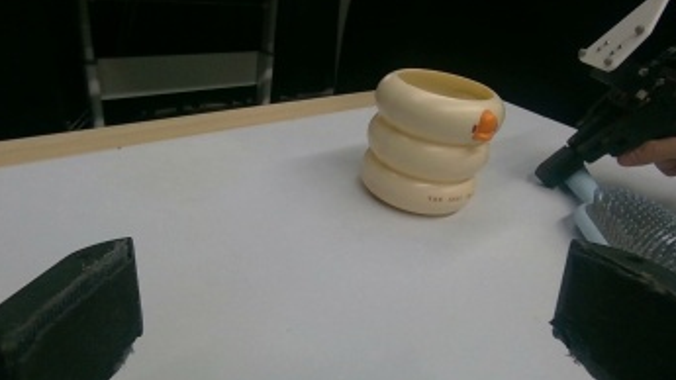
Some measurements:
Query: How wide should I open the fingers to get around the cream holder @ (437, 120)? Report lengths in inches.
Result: Probably around 3.8 in.
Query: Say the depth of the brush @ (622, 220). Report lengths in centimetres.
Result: The camera is 32.7 cm from the brush @ (622, 220).
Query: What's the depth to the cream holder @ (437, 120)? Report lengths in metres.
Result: Roughly 0.305 m from the viewpoint.
